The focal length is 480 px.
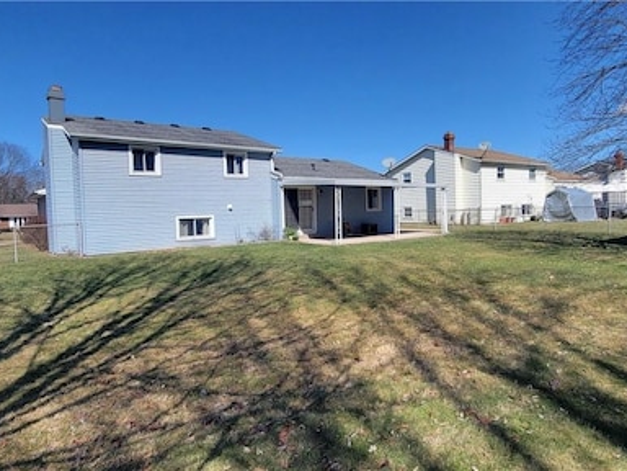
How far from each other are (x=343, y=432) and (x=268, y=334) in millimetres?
2594

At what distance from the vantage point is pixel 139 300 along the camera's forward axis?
315 inches

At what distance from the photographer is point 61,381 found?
4476mm

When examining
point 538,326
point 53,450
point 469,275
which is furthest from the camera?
point 469,275

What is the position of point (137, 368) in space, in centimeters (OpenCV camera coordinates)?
(-173, 132, 476)

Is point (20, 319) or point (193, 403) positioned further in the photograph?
point (20, 319)

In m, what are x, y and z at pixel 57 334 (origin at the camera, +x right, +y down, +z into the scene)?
(-3.22, 1.25, 6.11)

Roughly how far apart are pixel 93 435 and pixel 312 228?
56.5ft

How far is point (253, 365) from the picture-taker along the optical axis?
473cm

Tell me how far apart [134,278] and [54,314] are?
117 inches

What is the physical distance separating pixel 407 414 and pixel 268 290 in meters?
5.15

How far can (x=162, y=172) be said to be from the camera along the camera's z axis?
16.8 meters

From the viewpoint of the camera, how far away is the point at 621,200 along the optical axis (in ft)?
114

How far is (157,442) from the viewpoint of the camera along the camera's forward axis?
328 centimetres

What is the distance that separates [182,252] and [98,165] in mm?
3929

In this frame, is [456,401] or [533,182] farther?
[533,182]

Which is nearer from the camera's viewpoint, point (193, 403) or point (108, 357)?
point (193, 403)

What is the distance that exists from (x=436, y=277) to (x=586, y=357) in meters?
4.82

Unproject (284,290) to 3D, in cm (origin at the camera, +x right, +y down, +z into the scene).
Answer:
(-50, 96, 837)

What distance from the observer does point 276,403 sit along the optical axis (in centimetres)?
385

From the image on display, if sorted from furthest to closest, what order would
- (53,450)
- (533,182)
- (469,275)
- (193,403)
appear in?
(533,182) → (469,275) → (193,403) → (53,450)

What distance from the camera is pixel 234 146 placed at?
717 inches

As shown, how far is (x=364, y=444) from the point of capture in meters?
3.16
